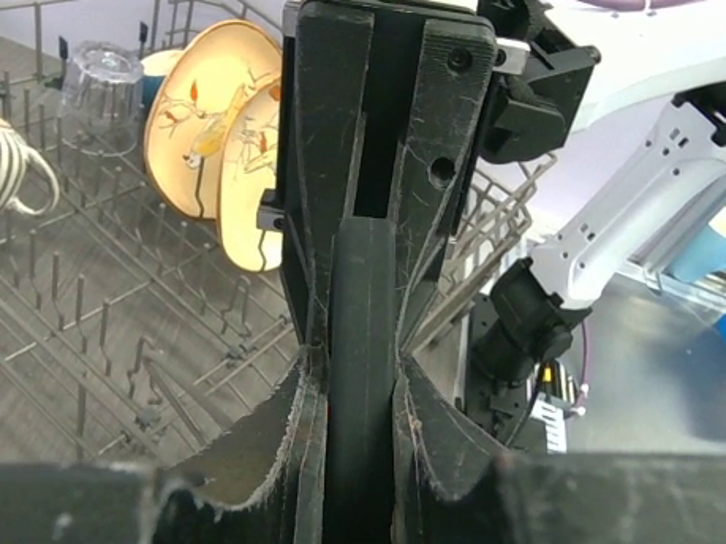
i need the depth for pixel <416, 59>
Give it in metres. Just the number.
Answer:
0.193
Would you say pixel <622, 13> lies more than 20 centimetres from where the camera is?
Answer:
yes
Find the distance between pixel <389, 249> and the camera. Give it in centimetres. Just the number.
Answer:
13.2
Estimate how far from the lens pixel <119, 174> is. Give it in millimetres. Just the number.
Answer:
680
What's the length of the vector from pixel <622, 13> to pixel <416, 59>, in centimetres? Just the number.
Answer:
21.3
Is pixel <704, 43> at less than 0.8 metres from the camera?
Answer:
yes
